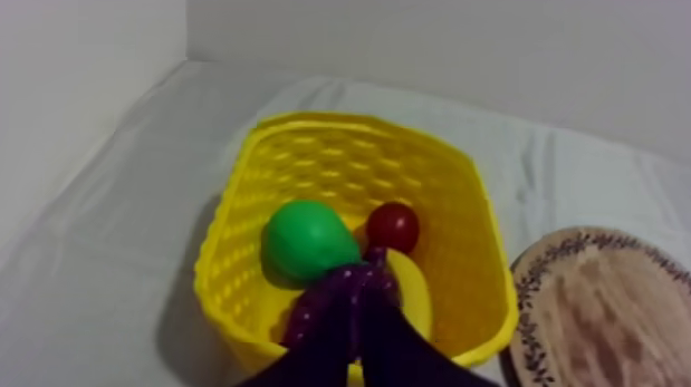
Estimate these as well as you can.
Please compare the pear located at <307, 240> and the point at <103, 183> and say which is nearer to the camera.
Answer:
The pear located at <307, 240>
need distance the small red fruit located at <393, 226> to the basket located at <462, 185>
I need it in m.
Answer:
About 0.073 m
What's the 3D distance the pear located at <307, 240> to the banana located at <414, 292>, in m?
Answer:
About 0.092 m
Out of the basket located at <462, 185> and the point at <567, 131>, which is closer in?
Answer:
The basket located at <462, 185>
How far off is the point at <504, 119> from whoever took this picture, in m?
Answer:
About 0.639 m
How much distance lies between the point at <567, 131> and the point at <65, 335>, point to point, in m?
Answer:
About 0.725 m
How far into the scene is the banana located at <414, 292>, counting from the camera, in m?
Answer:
About 0.325 m
